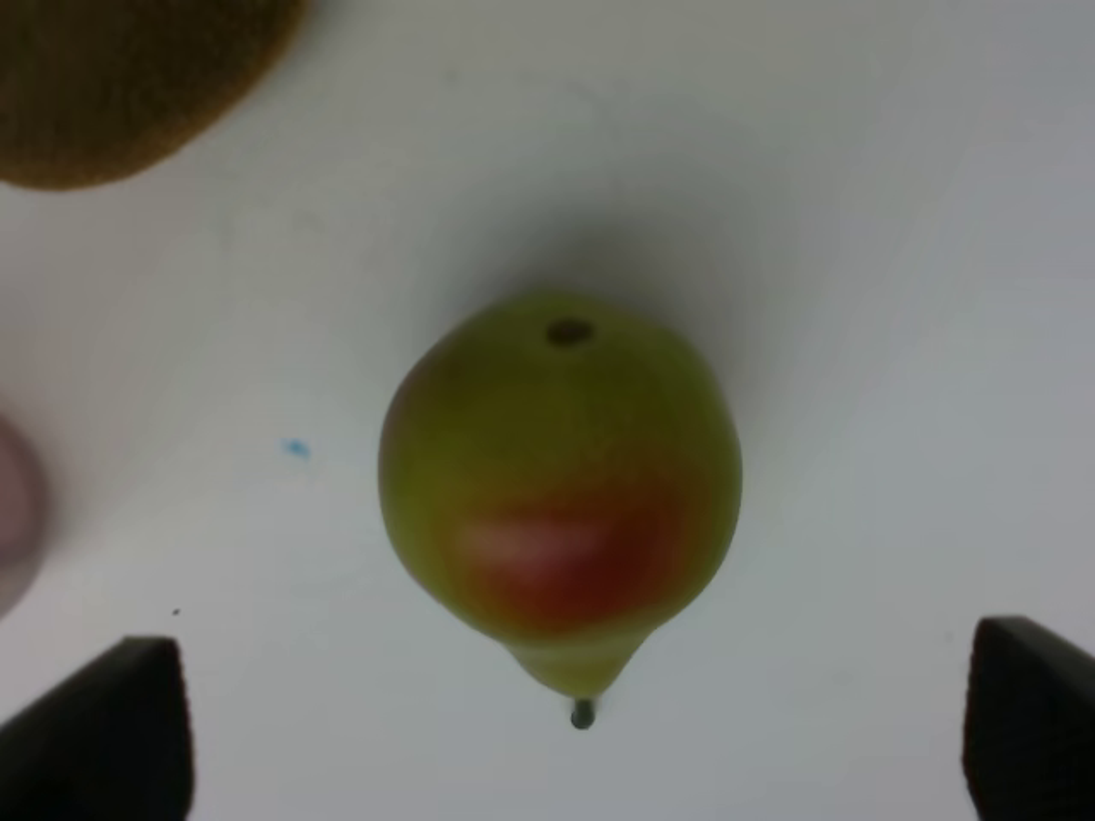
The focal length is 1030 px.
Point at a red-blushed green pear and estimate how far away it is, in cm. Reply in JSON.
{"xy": [560, 488], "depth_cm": 16.8}
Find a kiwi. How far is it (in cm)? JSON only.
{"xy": [120, 77], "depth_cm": 17.4}
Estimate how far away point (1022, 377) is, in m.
0.23
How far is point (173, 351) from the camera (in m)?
0.24
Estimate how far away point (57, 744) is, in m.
0.09
